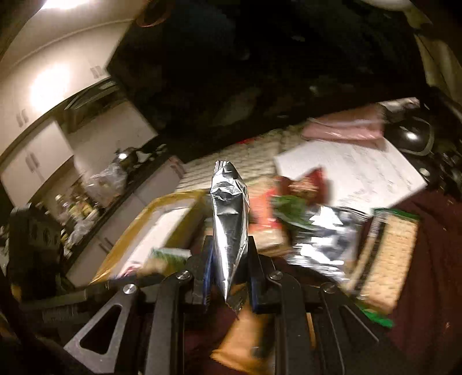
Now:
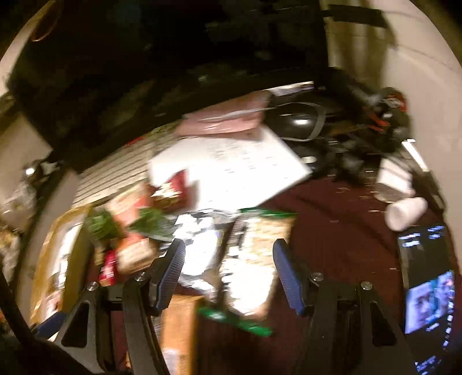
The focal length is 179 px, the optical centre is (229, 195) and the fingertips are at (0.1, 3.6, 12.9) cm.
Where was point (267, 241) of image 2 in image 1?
[400, 238]
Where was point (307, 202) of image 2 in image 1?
[425, 210]
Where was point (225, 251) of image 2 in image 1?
[364, 244]
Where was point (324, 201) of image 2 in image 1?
[438, 210]
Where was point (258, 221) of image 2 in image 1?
[394, 220]
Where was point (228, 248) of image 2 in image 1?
[368, 241]
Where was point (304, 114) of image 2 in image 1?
[419, 130]
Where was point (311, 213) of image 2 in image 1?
[430, 219]
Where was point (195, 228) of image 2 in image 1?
[336, 220]
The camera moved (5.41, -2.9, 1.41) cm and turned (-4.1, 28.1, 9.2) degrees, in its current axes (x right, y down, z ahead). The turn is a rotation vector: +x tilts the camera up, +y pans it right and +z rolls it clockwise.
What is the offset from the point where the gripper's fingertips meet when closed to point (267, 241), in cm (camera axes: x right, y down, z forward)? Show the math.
In image 1: (400, 238)
Lens distortion: noticeable, but triangulation still works here
Without the rotation = (400, 238) rotated by (4.1, -28.1, -9.2) degrees = (281, 201)
Parallax in y = 201 − 241 = -40 px
Pixels from centre = 201 − 195 = 6 px
Depth = (focal length × move down − pixels from centre × move ahead) / parallax = (179 × (-2.9) − 6 × 1.41) / (-40) = (-519.1 − 8.46) / (-40) = -527.56 / (-40) = 13.2 cm
Right of the camera ≈ 2.9 cm
Down from the camera ≈ 3.6 cm
Offset = (right, down, depth) − fingertips = (2.9, 3.6, 13.2) − (0.1, 3.6, 12.9) = (2.8, 0.0, 0.3) cm
Is that point where the fingertips would close? maybe
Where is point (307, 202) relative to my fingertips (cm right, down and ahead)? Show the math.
In image 1: (425, 210)
Lens distortion: too large to triangulate
Depth by eye ≈ 16.3 cm
Right of the camera ≈ 7.7 cm
Down from the camera ≈ 0.7 cm
Offset = (right, down, depth) − fingertips = (7.7, 0.7, 16.3) − (0.1, 3.6, 12.9) = (7.6, -2.9, 3.4) cm
Is that point where the fingertips would close? no
